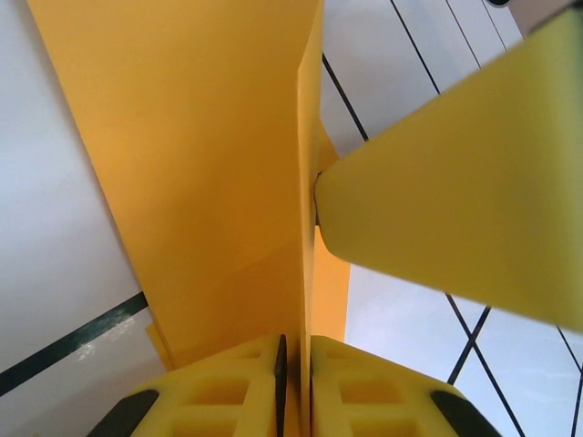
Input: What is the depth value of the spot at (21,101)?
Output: 87 mm
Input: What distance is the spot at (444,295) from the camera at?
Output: 172 mm
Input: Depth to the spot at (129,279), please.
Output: 90 mm
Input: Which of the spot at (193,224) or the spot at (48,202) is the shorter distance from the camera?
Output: the spot at (48,202)
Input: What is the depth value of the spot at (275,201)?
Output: 127 mm
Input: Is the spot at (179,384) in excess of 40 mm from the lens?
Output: yes
